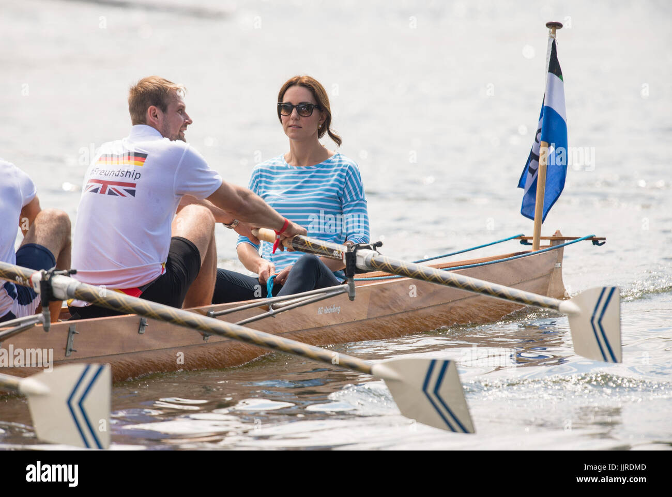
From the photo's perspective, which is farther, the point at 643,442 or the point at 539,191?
the point at 539,191

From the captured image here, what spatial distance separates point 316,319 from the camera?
944 centimetres

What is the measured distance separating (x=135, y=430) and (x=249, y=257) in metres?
3.38

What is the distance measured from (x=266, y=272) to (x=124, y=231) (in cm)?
241

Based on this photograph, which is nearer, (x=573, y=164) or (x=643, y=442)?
(x=643, y=442)

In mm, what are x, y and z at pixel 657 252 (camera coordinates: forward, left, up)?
(16969, -3471, -47)

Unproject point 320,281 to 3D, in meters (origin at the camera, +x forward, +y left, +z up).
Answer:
(9.20, 0.09, -0.19)

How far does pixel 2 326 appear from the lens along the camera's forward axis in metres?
7.07

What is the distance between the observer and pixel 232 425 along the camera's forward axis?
6902 millimetres

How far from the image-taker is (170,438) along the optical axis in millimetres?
6539

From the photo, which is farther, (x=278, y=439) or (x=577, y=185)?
(x=577, y=185)

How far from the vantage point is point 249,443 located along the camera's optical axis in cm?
648

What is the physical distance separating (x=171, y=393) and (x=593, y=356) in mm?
2100

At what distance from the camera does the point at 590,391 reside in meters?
7.71

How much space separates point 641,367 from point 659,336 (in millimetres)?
1540

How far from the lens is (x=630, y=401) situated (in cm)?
740

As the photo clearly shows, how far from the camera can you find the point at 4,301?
295 inches

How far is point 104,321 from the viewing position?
301 inches

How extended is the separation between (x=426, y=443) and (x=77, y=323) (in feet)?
6.41

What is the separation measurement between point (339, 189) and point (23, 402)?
305 centimetres

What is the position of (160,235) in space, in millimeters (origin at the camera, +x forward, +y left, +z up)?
(7648, 853, 64)
